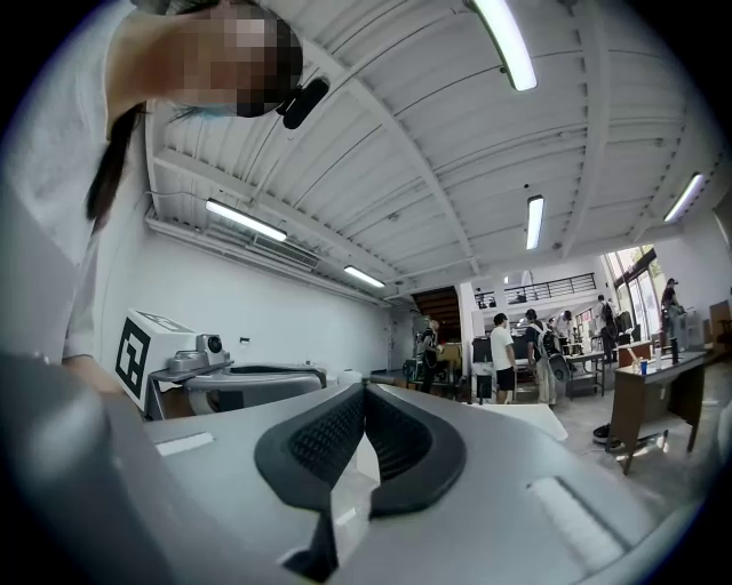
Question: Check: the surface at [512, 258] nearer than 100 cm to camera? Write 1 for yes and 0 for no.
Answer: 0

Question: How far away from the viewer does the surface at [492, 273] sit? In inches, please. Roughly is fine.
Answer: I'd estimate 126 in.

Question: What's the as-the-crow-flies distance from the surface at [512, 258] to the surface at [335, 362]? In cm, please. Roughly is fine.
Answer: Somewhere around 464 cm.

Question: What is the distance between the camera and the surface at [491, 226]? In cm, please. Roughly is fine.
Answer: 223 cm from the camera.

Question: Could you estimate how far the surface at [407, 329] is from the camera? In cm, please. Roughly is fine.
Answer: I'd say 570 cm.

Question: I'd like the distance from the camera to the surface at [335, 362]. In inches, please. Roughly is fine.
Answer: Maybe 161 in.

